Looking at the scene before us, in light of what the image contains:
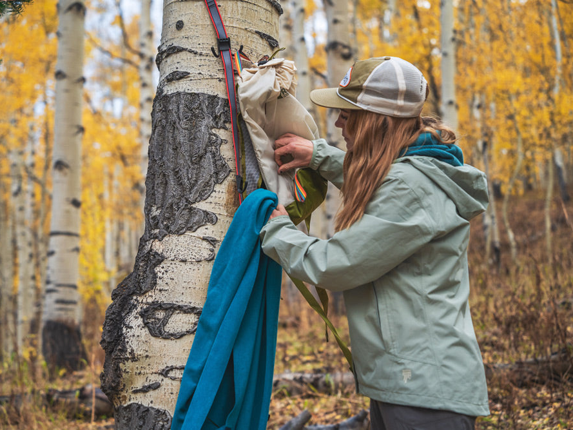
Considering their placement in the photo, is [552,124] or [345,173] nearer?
[345,173]

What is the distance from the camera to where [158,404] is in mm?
1505

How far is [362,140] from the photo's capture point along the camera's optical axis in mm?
1531

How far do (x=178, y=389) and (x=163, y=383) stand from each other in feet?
0.19

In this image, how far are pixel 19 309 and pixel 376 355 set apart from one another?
795cm

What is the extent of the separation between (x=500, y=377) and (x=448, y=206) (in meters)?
2.38

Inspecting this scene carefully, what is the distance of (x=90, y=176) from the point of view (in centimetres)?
1798

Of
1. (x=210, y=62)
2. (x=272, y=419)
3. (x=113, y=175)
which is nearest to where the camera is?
(x=210, y=62)

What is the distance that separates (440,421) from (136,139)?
14568 mm

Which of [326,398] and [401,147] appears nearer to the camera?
[401,147]

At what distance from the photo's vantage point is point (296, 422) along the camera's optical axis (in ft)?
8.66

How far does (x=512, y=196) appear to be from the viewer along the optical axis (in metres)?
20.6

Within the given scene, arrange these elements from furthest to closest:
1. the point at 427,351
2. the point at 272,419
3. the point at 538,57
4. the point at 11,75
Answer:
the point at 538,57
the point at 11,75
the point at 272,419
the point at 427,351

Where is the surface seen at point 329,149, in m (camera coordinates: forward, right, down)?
(1.80, 0.18, -0.27)

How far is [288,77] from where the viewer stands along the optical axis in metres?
1.71

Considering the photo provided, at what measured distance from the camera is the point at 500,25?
14284 millimetres

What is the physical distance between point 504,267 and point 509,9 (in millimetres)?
10225

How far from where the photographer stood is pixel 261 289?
1590mm

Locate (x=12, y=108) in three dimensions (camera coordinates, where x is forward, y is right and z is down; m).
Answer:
(9.20, -5.88, -2.29)

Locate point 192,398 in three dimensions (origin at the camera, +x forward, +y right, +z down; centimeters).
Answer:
(142, -31, 61)

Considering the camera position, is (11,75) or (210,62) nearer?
(210,62)

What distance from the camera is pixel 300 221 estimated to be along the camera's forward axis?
178 cm

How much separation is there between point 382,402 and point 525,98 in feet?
34.8
